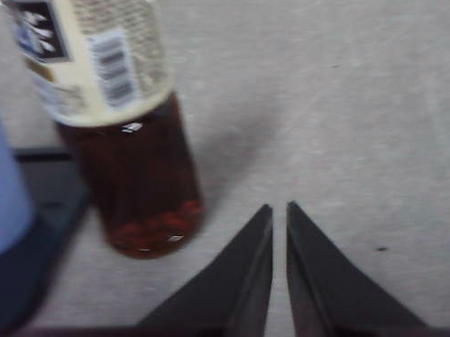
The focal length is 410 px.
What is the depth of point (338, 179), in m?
0.302
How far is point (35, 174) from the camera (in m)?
0.318
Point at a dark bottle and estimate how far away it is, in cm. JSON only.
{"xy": [104, 75], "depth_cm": 18.7}
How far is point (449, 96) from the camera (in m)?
0.388
